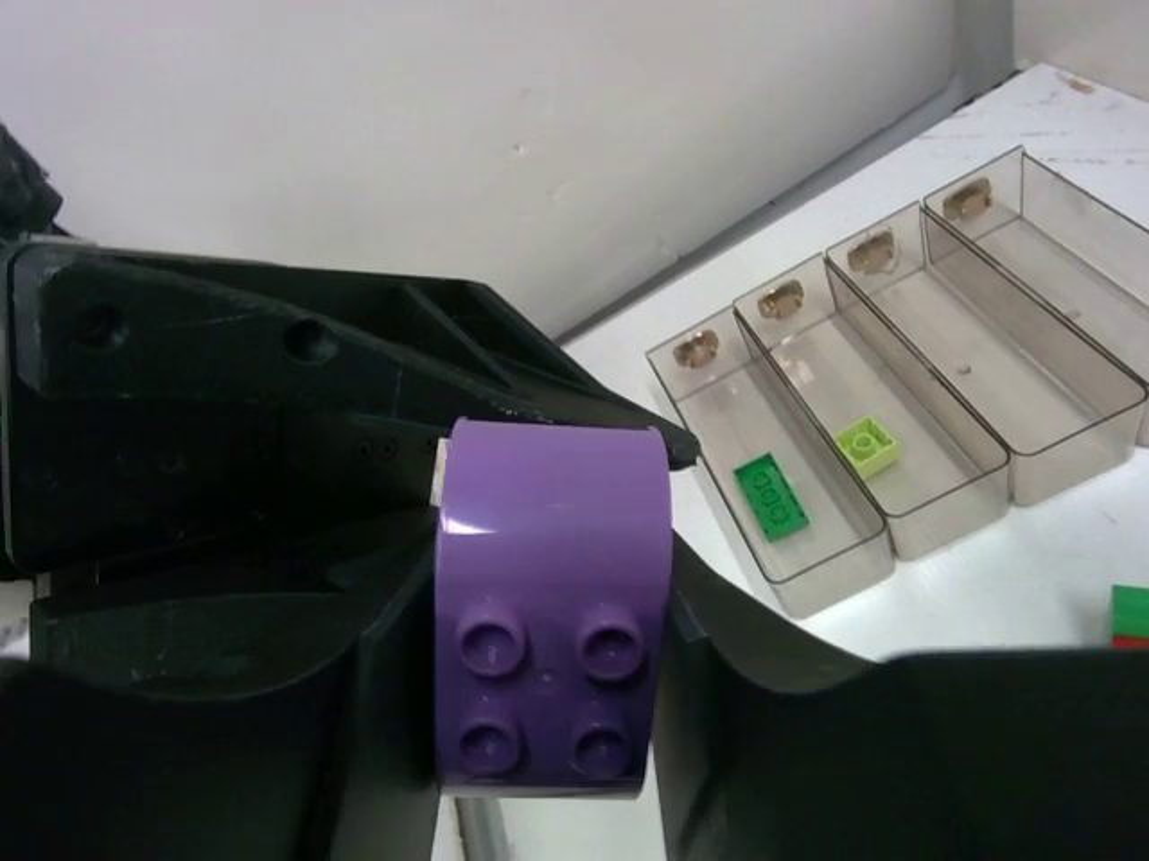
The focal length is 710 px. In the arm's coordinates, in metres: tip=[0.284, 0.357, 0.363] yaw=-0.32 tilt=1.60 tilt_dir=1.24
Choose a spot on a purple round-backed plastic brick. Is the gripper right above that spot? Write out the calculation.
Purple round-backed plastic brick: pixel (552, 555)
Where the gripper would land: (817, 849)
Error right in the picture ≈ 0.017 m, after correcting for the viewing angle (in raw pixels, the point is left of the landing spot)
Error up in the picture ≈ -0.032 m, after correcting for the viewing angle (in raw pixels, the point is above the landing spot)
Picture right, in the arm's axes = (cos(yaw), sin(yaw)) = (cos(-0.32), sin(-0.32)) = (0.949, -0.315)
Picture up, in the arm's axes = (-sin(yaw), cos(yaw)) = (0.315, 0.949)
Move = error right × picture right + error up × picture up = 0.017 × (0.949, -0.315) + (-0.032) × (0.315, 0.949) = (0.006, -0.036) m
Goal = tip + move = (0.284, 0.357) + (0.006, -0.036) = (0.290, 0.321) m
Length of the move = √(0.006² + (-0.036)²) = 0.036 m
Lined up (within 0.02 m)? 0.036 ≥ 0.02, so no
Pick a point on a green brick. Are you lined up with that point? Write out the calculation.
Green brick: pixel (776, 506)
Where the gripper would land: (817, 849)
Error right in the picture ≈ 0.022 m, after correcting for the viewing angle (in raw pixels, the point is left of the landing spot)
Error up in the picture ≈ 0.207 m
Picture right, in the arm's axes = (cos(yaw), sin(yaw)) = (cos(-0.32), sin(-0.32)) = (0.949, -0.315)
Picture up, in the arm's axes = (-sin(yaw), cos(yaw)) = (0.315, 0.949)
Move = error right × picture right + error up × picture up = 0.022 × (0.949, -0.315) + 0.207 × (0.315, 0.949) = (0.086, 0.190) m
Goal = tip + move = (0.284, 0.357) + (0.086, 0.190) = (0.370, 0.547) m
Length of the move = √(0.086² + 0.190²) = 0.209 m
Lined up (within 0.02 m)? 0.209 ≥ 0.02, so no
